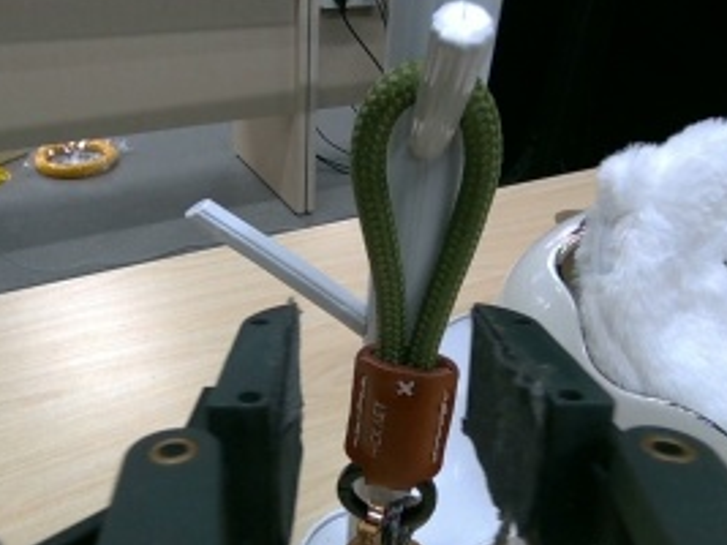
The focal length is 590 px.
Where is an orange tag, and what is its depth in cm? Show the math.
Position in the image: (401, 396)
Opposite edges: (353, 413), (448, 427)
Size in pixels = √((448 − 353)² + (427 − 413)²) = 96 px
Real size ≈ 2.2 cm
Depth = focal length × real size / size in pixels = 590 × 2.2 / 96 = 13.5 cm
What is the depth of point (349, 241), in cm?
46.4
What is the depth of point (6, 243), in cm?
169.3
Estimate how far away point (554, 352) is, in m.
0.086
